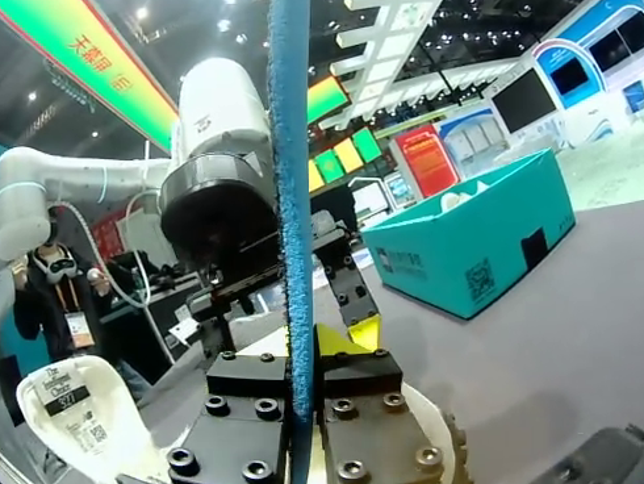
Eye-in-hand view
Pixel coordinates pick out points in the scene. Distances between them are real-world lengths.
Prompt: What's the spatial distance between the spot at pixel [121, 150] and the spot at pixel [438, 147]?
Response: They're about 8.94 metres apart.

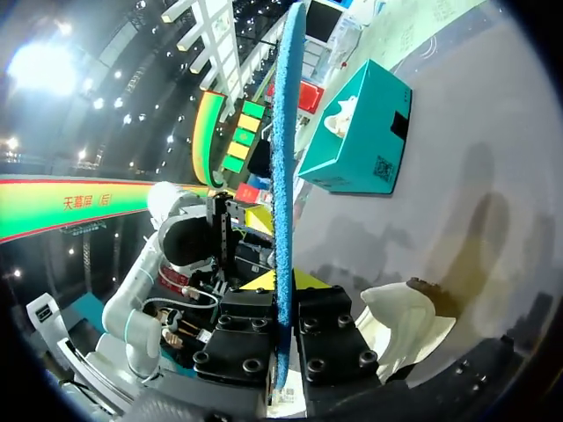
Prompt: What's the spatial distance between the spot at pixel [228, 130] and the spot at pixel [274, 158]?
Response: They're about 8.70 metres apart.

